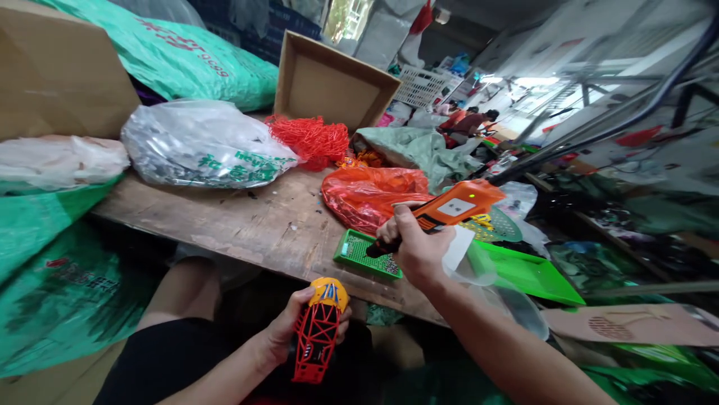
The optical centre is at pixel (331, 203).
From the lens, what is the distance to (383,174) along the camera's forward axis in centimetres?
45.8

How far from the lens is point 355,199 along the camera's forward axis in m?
0.451

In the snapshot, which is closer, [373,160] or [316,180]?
[316,180]

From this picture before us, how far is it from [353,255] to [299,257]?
4.30 inches

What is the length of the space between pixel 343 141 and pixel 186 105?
386 mm

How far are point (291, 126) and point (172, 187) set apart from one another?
0.328 m

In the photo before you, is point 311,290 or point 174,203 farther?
point 174,203

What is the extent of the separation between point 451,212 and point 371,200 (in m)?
0.273

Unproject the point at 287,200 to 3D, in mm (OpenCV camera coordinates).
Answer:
(-109, -9, 442)

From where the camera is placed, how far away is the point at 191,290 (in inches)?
14.94

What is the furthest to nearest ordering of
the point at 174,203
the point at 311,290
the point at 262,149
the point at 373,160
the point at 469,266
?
the point at 373,160
the point at 469,266
the point at 262,149
the point at 174,203
the point at 311,290

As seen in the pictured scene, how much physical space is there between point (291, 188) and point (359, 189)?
0.605ft

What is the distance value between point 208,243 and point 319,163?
0.400m

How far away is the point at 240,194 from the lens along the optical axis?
15.96 inches

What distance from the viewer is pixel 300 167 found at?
1.794 ft

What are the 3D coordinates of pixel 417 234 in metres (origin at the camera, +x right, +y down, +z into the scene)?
(0.097, 0.047, 0.201)

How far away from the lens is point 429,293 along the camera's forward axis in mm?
228

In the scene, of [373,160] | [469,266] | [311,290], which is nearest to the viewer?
[311,290]

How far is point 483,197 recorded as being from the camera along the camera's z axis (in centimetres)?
16.0

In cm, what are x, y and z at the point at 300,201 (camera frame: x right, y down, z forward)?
(-8.0, -0.6, 45.5)

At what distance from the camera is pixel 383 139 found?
58.1cm

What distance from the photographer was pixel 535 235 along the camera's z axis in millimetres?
692

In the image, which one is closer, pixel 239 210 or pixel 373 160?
pixel 239 210
